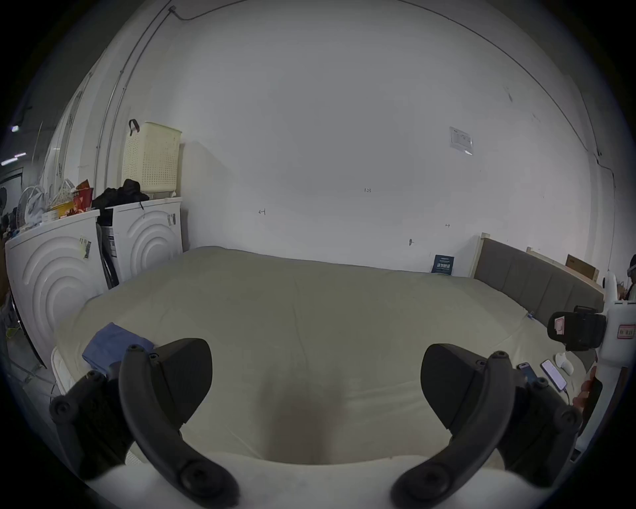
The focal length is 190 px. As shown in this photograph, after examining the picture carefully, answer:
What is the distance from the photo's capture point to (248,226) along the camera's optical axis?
3.871ft

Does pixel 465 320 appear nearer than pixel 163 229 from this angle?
Yes

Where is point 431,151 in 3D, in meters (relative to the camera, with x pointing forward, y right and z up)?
(0.967, 0.741, 0.679)

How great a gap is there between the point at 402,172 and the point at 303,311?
1005mm

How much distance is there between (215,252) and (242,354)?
2.876ft

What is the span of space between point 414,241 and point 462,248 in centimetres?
43.4

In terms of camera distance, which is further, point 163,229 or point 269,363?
point 163,229

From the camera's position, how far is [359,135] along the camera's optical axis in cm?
98.0

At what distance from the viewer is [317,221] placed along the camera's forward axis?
1.147m

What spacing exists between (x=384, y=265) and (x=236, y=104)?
1519 mm

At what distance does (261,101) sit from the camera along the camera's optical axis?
3.067 feet

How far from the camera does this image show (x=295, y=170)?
42.02 inches

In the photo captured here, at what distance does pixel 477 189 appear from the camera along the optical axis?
996 millimetres

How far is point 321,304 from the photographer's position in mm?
663

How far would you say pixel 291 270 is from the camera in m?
0.946

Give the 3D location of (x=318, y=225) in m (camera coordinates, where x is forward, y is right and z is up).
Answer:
(1.153, 0.002, 0.183)

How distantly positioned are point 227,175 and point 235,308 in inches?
37.21

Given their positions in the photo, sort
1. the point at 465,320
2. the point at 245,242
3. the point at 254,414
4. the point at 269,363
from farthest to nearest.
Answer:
the point at 245,242, the point at 465,320, the point at 269,363, the point at 254,414

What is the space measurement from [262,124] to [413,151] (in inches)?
38.55

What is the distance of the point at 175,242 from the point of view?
103.3 cm

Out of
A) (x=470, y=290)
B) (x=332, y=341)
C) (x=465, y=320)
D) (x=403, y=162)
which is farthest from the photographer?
(x=403, y=162)

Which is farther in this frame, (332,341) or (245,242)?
(245,242)

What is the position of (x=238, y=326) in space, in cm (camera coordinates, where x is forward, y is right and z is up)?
(48.2, -22.8, -20.5)
